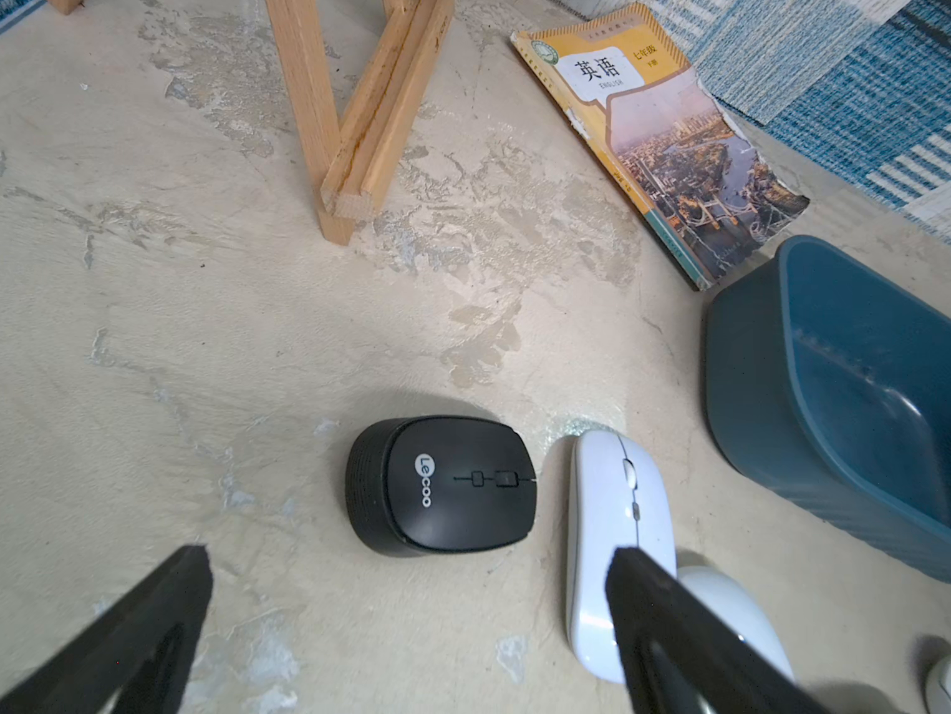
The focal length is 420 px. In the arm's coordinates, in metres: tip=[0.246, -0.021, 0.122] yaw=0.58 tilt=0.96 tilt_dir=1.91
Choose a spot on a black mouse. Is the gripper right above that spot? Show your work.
Black mouse: at (439, 473)
Where the gripper would land: (337, 556)
Gap right in the picture ≈ 0.038 m
Gap up in the picture ≈ 0.030 m
Picture right, in the arm's axes = (cos(yaw), sin(yaw)) = (cos(0.58), sin(0.58)) = (0.836, 0.548)
Picture up, in the arm's axes = (-sin(yaw), cos(yaw)) = (-0.548, 0.836)
Move = gap right * picture right + gap up * picture up = 0.038 * (0.836, 0.548) + 0.030 * (-0.548, 0.836) = (0.015, 0.046) m
New position = tip + move = (0.246, -0.021) + (0.015, 0.046) = (0.261, 0.025) m
Length of the move = sqrt(0.015^2 + 0.046^2) = 0.048 m
Lined up (within 0.02 m)? 0.048 >= 0.02, so no
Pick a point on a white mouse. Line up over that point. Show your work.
White mouse: at (618, 507)
Where the gripper would land: (337, 556)
Gap right in the picture ≈ 0.135 m
Gap up in the picture ≈ 0.019 m
Picture right, in the arm's axes = (cos(yaw), sin(yaw)) = (cos(0.58), sin(0.58)) = (0.836, 0.548)
Picture up, in the arm's axes = (-sin(yaw), cos(yaw)) = (-0.548, 0.836)
Move = gap right * picture right + gap up * picture up = 0.135 * (0.836, 0.548) + 0.019 * (-0.548, 0.836) = (0.102, 0.090) m
New position = tip + move = (0.246, -0.021) + (0.102, 0.090) = (0.348, 0.069) m
Length of the move = sqrt(0.102^2 + 0.090^2) = 0.136 m
Lined up before moving (within 0.02 m)? 0.136 >= 0.02, so no
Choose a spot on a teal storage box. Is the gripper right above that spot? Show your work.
Teal storage box: at (867, 410)
Where the gripper would land: (337, 556)
Gap right in the picture ≈ 0.405 m
Gap up in the picture ≈ 0.090 m
Picture right, in the arm's axes = (cos(yaw), sin(yaw)) = (cos(0.58), sin(0.58)) = (0.836, 0.548)
Picture up, in the arm's axes = (-sin(yaw), cos(yaw)) = (-0.548, 0.836)
Move = gap right * picture right + gap up * picture up = 0.405 * (0.836, 0.548) + 0.090 * (-0.548, 0.836) = (0.289, 0.297) m
New position = tip + move = (0.246, -0.021) + (0.289, 0.297) = (0.535, 0.276) m
Length of the move = sqrt(0.289^2 + 0.297^2) = 0.414 m
Lined up (within 0.02 m)? 0.414 >= 0.02, so no
